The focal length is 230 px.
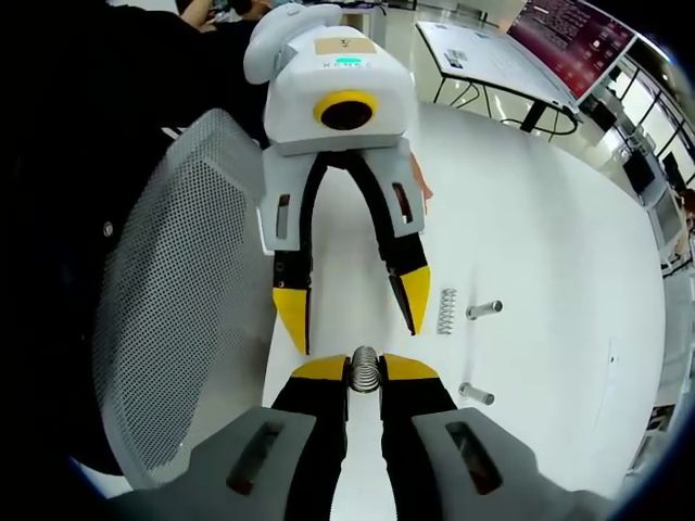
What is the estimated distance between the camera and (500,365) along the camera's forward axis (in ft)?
0.70

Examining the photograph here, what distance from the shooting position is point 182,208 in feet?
0.55

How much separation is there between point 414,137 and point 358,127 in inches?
11.76

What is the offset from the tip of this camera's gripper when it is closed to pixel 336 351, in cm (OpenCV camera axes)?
(-2.6, 4.0, 10.4)

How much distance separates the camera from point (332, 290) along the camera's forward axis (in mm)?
254

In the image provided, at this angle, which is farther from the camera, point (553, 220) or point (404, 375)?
point (553, 220)

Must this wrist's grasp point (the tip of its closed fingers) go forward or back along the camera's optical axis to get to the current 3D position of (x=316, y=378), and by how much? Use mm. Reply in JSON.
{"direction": "back", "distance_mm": 41}

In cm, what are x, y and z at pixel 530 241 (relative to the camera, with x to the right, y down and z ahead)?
(25.6, -2.1, 27.1)

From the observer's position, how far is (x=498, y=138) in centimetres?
35.1

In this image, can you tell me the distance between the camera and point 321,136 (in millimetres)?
105

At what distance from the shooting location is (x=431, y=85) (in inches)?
63.15

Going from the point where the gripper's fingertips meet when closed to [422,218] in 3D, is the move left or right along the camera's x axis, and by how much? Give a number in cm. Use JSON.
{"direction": "right", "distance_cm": 3.8}

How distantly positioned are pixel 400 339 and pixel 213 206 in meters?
0.24

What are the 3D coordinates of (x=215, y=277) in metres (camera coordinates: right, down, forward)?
(-0.148, 0.023, 0.208)

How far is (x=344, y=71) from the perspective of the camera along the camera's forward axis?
67 mm

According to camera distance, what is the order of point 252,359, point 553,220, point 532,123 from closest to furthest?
point 252,359
point 553,220
point 532,123

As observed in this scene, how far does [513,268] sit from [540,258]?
2.45 inches

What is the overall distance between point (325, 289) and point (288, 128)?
189mm

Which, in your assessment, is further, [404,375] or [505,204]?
[505,204]

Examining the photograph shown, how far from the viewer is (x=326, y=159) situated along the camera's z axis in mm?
132

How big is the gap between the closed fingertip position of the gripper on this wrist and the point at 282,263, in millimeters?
75

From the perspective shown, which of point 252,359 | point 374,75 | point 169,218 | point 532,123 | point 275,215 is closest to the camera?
point 374,75

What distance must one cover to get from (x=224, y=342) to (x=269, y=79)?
0.25m

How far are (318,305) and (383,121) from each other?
200 mm

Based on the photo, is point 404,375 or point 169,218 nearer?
point 404,375

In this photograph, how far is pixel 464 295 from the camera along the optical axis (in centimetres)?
24.8

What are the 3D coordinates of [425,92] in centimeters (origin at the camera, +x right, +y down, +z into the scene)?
(58.3, -139.9, 156.1)
